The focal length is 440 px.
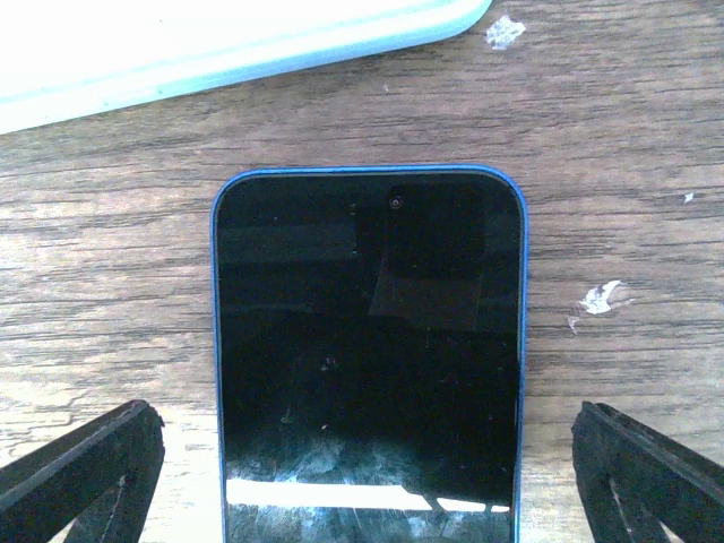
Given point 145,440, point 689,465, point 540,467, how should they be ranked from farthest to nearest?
point 540,467 → point 145,440 → point 689,465

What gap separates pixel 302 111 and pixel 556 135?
61 mm

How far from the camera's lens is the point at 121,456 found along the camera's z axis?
0.079 m

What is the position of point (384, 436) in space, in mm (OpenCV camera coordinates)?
(6, 39, 103)

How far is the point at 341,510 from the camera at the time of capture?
0.106 meters

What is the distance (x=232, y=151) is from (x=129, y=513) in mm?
82

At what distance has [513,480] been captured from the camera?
0.334 ft

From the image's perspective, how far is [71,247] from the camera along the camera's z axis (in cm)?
11.7

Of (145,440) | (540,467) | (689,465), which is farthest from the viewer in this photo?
(540,467)

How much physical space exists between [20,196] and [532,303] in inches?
5.34

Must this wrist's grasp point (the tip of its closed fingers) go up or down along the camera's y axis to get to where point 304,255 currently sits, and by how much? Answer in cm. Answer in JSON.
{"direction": "up", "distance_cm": 3.8}

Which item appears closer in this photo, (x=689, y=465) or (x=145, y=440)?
(x=689, y=465)

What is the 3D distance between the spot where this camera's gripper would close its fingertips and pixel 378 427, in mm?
9

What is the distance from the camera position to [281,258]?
0.103m

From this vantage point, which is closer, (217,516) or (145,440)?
(145,440)

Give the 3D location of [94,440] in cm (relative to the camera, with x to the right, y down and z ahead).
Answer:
(-4.5, 2.8, 7.3)

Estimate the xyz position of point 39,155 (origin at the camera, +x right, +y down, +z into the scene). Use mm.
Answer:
(-85, -31, 116)

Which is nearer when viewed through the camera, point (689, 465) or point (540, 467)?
point (689, 465)

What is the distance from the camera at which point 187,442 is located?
0.383ft

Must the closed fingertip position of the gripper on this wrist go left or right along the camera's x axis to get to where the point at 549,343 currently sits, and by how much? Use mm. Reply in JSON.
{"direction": "right", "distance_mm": 44}

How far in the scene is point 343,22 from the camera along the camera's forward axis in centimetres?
10.1

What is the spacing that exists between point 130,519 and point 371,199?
3.14 inches

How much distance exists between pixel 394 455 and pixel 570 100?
9.3cm

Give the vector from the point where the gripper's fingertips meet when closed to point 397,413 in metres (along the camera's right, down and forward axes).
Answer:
(0.007, -0.001, 0.007)

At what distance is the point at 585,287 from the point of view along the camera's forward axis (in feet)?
0.341

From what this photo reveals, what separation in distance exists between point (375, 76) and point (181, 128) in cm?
5.0

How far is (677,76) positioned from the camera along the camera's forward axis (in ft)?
0.325
